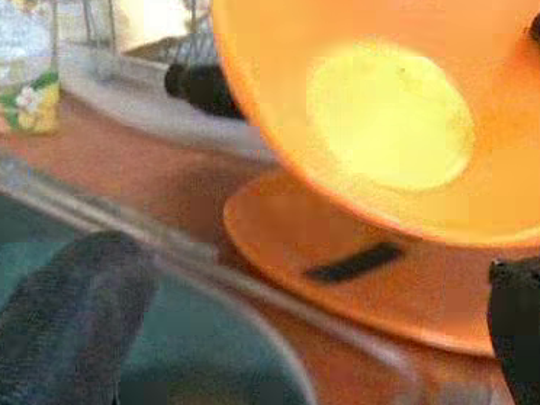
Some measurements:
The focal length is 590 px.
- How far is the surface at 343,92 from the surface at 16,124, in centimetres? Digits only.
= 26.1
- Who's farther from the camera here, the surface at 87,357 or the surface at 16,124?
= surface at 16,124
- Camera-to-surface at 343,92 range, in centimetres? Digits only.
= 28.8
